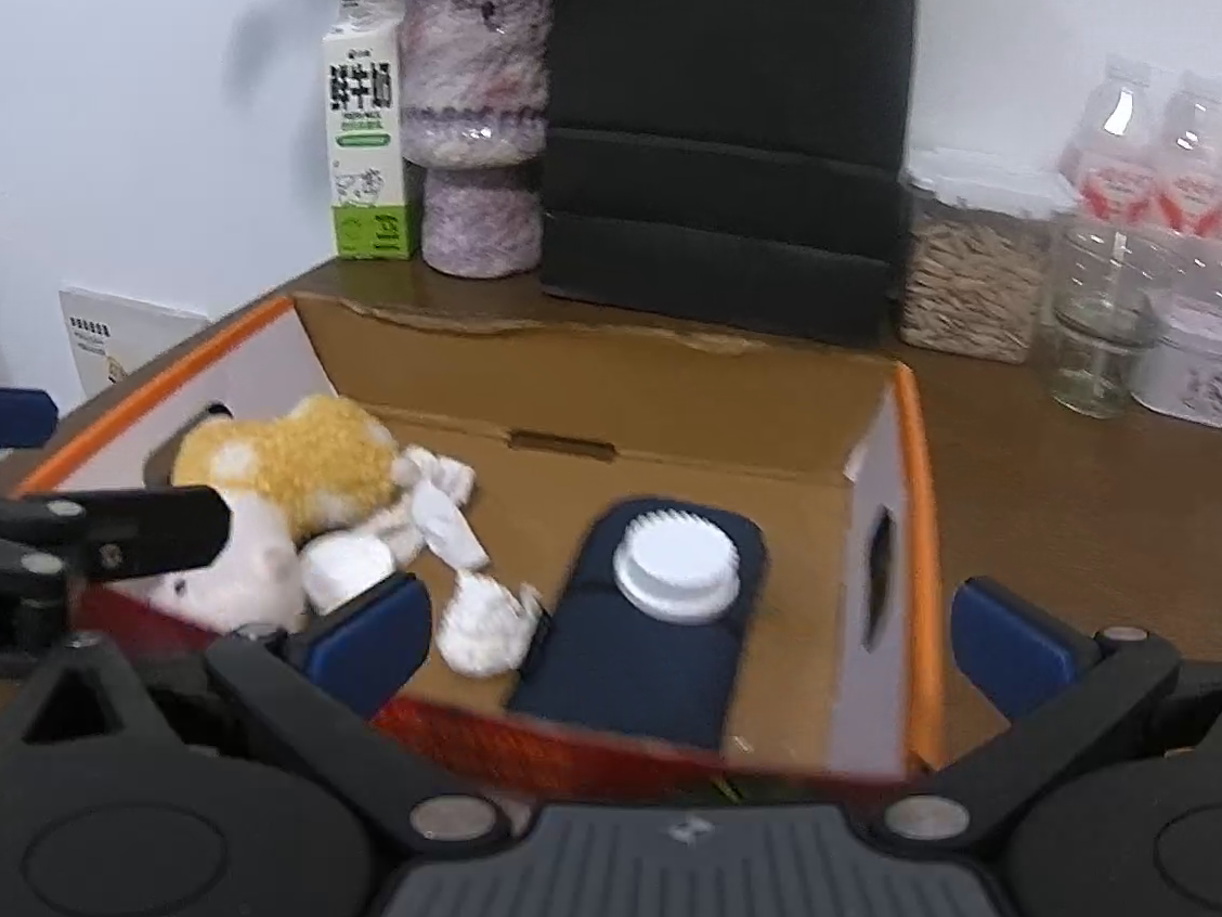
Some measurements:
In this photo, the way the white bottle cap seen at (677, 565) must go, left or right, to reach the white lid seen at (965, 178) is right.
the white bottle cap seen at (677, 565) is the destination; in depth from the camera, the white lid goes closer
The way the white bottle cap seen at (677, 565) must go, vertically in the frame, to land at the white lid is up.
